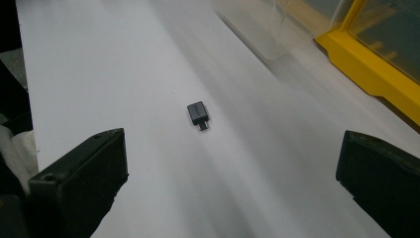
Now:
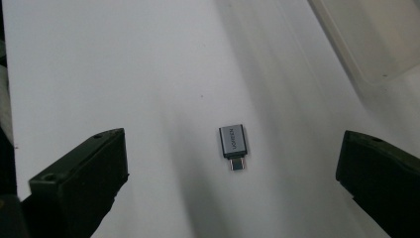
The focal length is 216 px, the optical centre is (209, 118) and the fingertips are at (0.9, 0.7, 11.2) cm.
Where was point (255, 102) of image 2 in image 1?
[208, 88]
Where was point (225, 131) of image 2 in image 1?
[191, 107]
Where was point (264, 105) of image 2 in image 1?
[215, 89]
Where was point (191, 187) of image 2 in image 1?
[174, 158]
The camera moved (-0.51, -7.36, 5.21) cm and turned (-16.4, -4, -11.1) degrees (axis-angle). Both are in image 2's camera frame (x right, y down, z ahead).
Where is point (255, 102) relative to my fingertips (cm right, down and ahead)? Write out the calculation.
Same point in image 1: (208, 88)
Lens distortion: small
With the camera's turn undone = (208, 88) rotated by (16.4, 4, 11.1) degrees = (236, 23)
Parallax in y = 23 − 102 = -79 px
Pixels from centre = 23 − 118 = -95 px
Depth = (focal length × move down − pixels from centre × move ahead) / parallax = (216 × (-7.36) − (-95) × 5.21) / (-79) = (-1589.76 − (-494.95)) / (-79) = -1094.81 / (-79) = 13.9 cm
Right of the camera = (x − centre x) × depth / focal length = (255 − 209) × 13.9 / 216 = 3.0 cm
Down from the camera = (y − centre y) × depth / focal length = (102 − 118) × 13.9 / 216 = -1.0 cm
Offset = (right, down, depth) − fingertips = (3.0, -1.0, 13.9) − (0.9, 0.7, 11.2) = (2.1, -1.7, 2.7) cm
Is that point where the fingertips would close? no
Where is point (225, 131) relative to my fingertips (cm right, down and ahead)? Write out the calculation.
Same point in image 1: (191, 107)
Lens distortion: small
With the camera's turn undone = (191, 107) rotated by (16.4, 4, 11.1) degrees = (214, 41)
Parallax in y = 41 − 131 = -90 px
Pixels from centre = 41 − 118 = -77 px
Depth = (focal length × move down − pixels from centre × move ahead) / parallax = (216 × (-7.36) − (-77) × 5.21) / (-90) = (-1589.76 − (-401.17)) / (-90) = -1188.59 / (-90) = 13.2 cm
Right of the camera = (x − centre x) × depth / focal length = (225 − 209) × 13.2 / 216 = 1.0 cm
Down from the camera = (y − centre y) × depth / focal length = (131 − 118) × 13.2 / 216 = 0.8 cm
Offset = (right, down, depth) − fingertips = (1.0, 0.8, 13.2) − (0.9, 0.7, 11.2) = (0.1, 0.1, 2.0) cm
Is that point where the fingertips would close? no
